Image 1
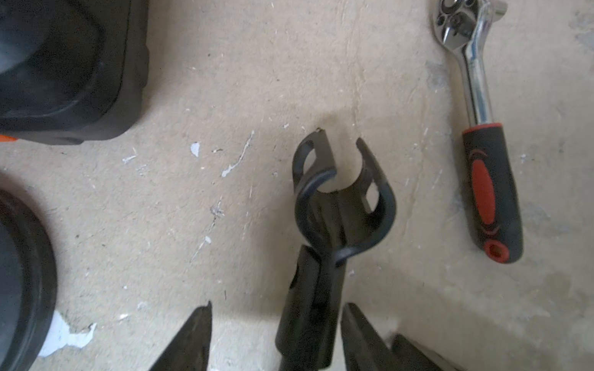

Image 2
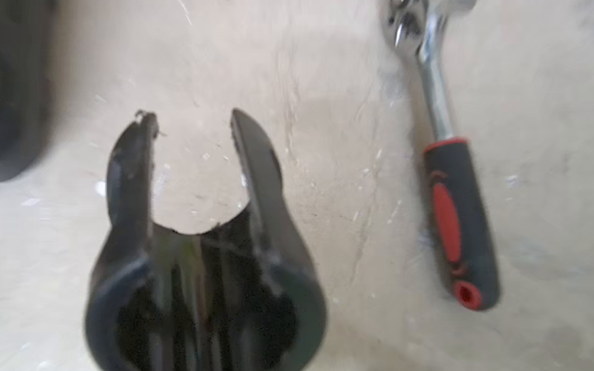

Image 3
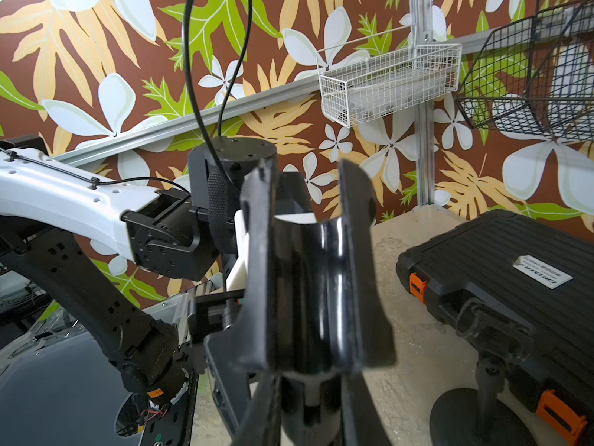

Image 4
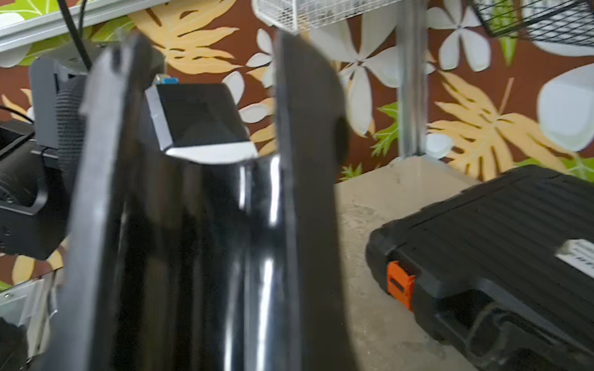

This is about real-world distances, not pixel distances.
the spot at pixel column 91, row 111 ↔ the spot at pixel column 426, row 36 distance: 80 centimetres
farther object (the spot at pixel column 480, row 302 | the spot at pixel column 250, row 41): The spot at pixel column 250, row 41
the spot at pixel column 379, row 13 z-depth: 75 centimetres
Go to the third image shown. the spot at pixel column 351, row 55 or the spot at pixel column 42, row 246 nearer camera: The spot at pixel column 42, row 246
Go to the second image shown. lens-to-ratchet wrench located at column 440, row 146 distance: 20 centimetres
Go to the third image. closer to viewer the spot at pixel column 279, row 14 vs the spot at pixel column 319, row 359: The spot at pixel column 319, row 359
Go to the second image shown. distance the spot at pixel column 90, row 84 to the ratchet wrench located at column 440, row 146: 17 centimetres
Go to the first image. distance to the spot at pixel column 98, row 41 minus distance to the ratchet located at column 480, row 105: -6 centimetres
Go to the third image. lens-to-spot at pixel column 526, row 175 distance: 50 centimetres
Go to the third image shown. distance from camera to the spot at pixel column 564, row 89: 39 centimetres
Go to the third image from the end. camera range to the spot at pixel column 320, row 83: 22 centimetres
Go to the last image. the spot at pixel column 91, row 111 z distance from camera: 5 centimetres
